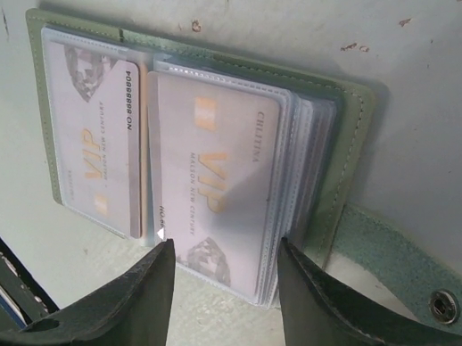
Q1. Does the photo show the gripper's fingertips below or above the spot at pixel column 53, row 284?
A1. Above

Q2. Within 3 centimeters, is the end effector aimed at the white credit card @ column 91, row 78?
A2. No

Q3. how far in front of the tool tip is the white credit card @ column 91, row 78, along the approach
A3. Roughly 6.4 centimeters

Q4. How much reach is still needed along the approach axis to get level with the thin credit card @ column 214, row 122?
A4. Roughly 2.7 centimeters

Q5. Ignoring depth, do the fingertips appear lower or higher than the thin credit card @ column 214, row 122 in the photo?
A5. Lower

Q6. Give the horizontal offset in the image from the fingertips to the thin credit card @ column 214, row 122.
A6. 0.4 centimeters to the left

